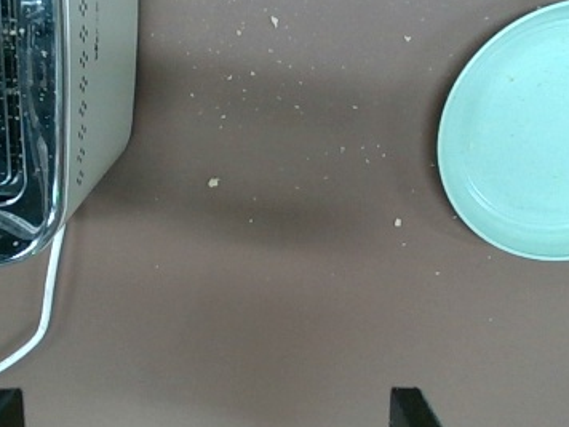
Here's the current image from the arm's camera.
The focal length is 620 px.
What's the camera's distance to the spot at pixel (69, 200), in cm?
It's about 32.1 cm away.

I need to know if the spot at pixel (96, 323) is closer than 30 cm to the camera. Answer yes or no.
No

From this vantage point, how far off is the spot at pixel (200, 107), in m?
Depth: 0.467 m.

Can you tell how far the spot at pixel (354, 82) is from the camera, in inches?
Looks like 18.2 in.

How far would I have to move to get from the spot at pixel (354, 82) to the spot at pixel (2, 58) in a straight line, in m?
About 0.263 m.

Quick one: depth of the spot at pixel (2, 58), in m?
The spot at pixel (2, 58) sits about 0.272 m away.

